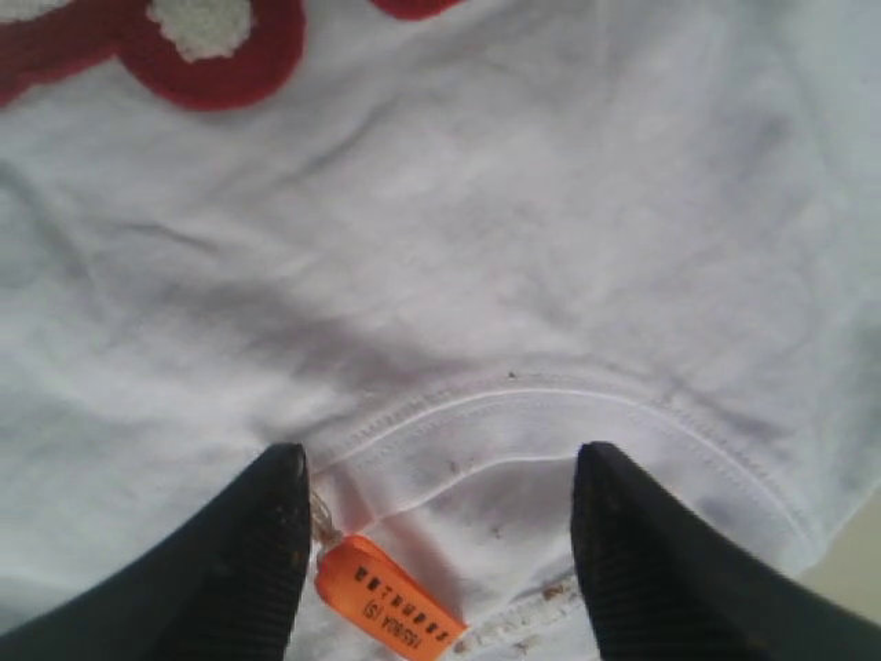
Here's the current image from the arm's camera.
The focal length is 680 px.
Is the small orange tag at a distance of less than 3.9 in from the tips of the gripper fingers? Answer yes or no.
yes
